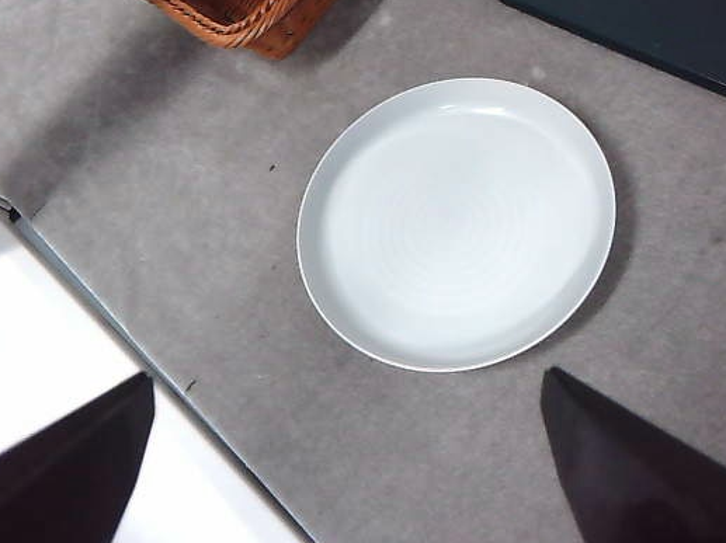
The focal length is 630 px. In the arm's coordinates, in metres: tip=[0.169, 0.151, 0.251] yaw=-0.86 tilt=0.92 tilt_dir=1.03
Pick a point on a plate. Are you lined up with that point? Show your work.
Plate: at (455, 225)
Where the gripper would land, going straight down: (528, 503)
Gap right in the picture ≈ -0.021 m
Gap up in the picture ≈ 0.154 m
Picture right, in the arm's axes = (cos(yaw), sin(yaw)) = (cos(-0.86), sin(-0.86)) = (0.652, -0.758)
Picture up, in the arm's axes = (-sin(yaw), cos(yaw)) = (0.758, 0.652)
Move = gap right · picture right + gap up · picture up = -0.021 · (0.652, -0.758) + 0.154 · (0.758, 0.652) = (0.103, 0.116) m
Target = tip + move = (0.169, 0.151) + (0.103, 0.116) = (0.272, 0.267) m
Length of the move = √(0.103² + 0.116²) = 0.155 m
Lined up (within 0.02 m)? 0.155 ≥ 0.02, so no
